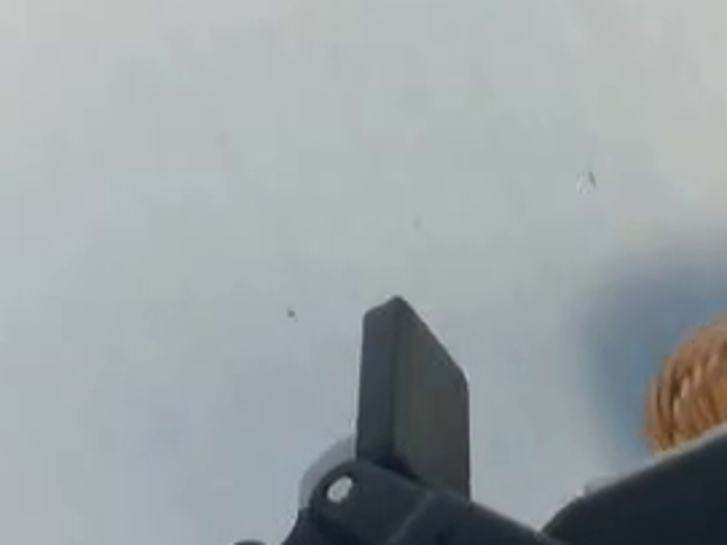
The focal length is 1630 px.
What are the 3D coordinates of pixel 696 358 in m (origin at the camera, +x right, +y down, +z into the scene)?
(0.092, 0.024, 0.448)

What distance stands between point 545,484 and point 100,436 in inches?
6.39

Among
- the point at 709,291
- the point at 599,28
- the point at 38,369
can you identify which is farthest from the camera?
the point at 38,369

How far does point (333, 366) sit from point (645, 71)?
5.99 inches

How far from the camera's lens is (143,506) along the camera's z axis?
2.003 ft

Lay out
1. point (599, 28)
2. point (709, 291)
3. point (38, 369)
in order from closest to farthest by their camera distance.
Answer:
point (599, 28), point (709, 291), point (38, 369)

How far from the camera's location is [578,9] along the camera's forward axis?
46.8 centimetres

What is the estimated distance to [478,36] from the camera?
47.8 centimetres

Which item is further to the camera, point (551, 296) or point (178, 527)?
point (178, 527)

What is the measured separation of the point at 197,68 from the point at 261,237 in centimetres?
6.0

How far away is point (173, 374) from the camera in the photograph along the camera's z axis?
22.52 inches

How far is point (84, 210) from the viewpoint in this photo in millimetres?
540

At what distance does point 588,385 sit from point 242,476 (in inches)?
5.34

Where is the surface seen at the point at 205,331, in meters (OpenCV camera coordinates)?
(-0.054, 0.020, 0.559)

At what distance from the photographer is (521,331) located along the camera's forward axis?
0.533 meters

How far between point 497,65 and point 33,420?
226 mm

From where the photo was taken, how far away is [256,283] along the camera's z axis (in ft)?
1.782

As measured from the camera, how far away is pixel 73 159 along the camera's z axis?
53.1 centimetres

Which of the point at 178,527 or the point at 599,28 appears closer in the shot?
the point at 599,28

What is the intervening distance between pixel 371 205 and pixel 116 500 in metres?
0.171

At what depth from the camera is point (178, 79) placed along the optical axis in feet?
1.661

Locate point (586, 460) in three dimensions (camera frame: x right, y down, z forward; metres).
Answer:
(0.077, 0.065, 0.557)
